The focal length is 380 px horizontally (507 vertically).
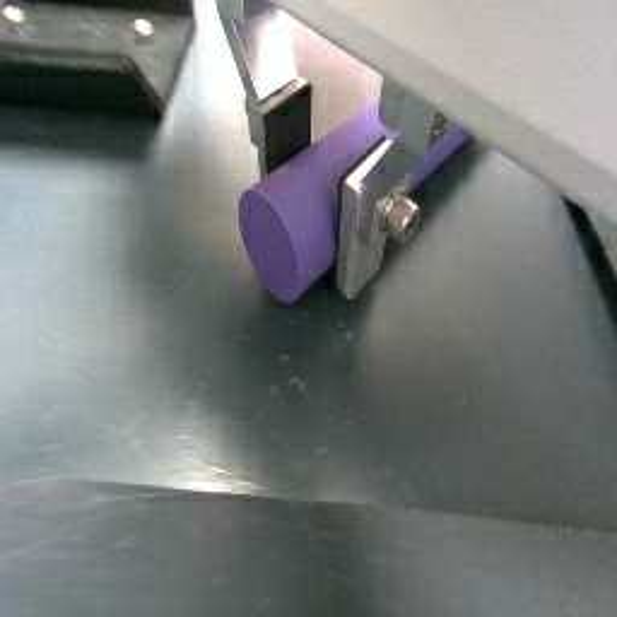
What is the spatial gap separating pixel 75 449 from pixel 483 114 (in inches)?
5.08

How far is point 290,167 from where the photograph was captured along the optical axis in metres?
0.13

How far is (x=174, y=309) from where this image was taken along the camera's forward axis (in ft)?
0.47

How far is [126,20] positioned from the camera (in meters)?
0.23

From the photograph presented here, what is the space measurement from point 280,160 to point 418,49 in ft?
0.29

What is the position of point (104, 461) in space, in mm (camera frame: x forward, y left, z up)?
(116, 61, -36)

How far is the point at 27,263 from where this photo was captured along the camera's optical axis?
0.488 ft

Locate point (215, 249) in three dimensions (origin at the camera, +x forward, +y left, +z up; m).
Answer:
(0.158, 0.036, 0.019)

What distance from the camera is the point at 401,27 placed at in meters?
0.07

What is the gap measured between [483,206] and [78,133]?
0.660 ft

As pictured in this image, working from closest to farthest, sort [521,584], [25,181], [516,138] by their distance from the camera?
[516,138] → [521,584] → [25,181]

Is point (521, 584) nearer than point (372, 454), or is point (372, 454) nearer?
point (521, 584)

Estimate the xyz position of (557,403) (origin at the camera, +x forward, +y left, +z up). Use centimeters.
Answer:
(13.3, -9.1, -2.5)

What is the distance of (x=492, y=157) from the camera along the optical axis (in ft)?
0.64

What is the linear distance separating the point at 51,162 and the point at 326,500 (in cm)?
17.0

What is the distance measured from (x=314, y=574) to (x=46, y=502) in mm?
69

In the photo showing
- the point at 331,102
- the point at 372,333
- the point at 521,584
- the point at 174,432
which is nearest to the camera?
the point at 521,584

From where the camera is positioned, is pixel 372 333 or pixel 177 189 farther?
pixel 177 189

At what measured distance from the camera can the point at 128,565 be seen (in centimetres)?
8.3

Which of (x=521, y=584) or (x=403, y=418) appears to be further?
(x=403, y=418)

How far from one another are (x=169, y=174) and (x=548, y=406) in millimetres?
172

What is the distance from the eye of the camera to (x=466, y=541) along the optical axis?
97mm

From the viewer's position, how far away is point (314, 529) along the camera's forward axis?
0.311 feet
